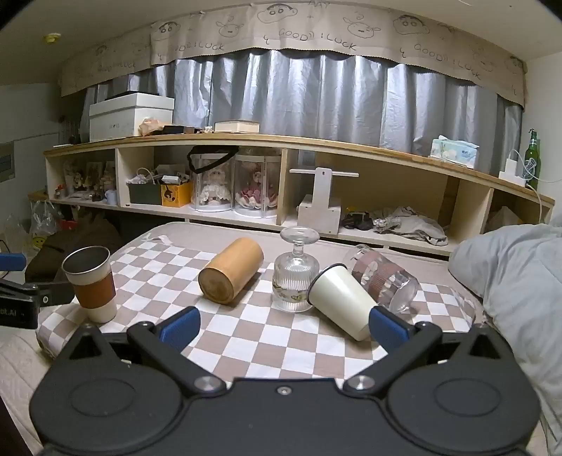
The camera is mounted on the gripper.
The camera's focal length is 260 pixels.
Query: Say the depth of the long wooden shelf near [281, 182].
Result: Approx. 804 millimeters.
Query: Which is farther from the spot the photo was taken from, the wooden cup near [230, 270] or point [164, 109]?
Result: Point [164, 109].
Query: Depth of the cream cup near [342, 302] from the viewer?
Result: Approx. 363 millimeters.
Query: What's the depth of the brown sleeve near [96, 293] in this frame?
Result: Approx. 305 millimeters.
